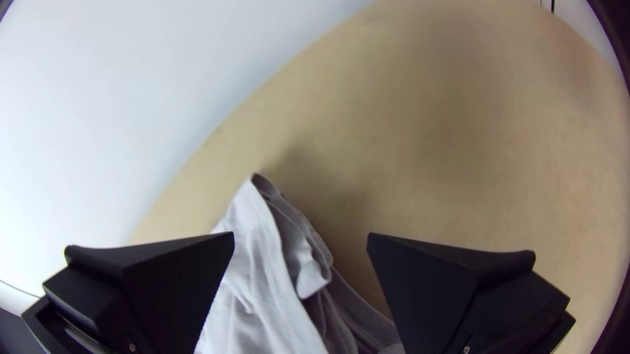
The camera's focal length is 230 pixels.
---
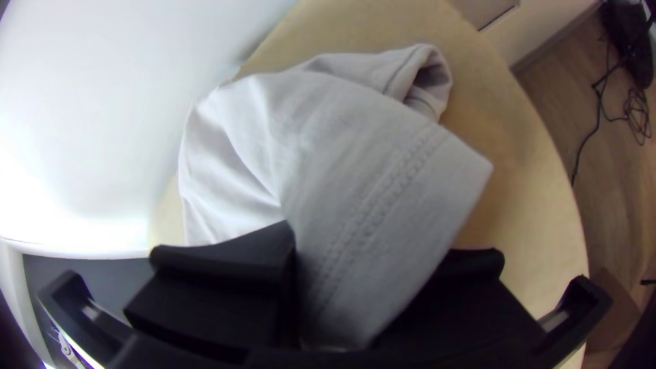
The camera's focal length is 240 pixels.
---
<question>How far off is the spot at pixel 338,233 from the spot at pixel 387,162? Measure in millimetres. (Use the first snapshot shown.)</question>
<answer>74 mm</answer>
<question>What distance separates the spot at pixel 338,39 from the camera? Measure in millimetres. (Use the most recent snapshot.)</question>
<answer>153 mm</answer>
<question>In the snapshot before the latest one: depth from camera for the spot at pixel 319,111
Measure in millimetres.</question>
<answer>252 mm</answer>
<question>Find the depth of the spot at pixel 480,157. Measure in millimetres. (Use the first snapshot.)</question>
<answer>145 mm</answer>
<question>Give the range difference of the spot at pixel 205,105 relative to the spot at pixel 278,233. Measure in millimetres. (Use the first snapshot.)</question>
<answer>188 mm</answer>
